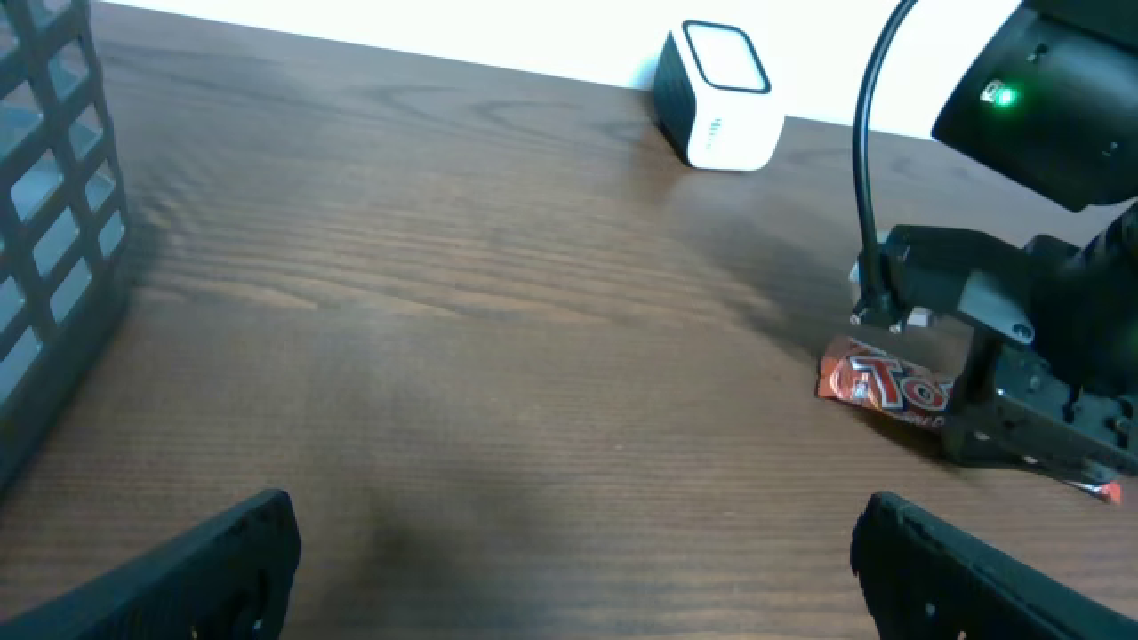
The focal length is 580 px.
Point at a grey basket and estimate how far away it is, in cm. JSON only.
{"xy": [61, 176], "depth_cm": 19.5}
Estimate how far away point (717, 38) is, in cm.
50.4
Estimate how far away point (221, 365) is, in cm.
26.4
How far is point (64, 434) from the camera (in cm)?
22.7
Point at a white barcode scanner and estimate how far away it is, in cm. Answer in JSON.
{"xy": [721, 114], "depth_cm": 46.8}
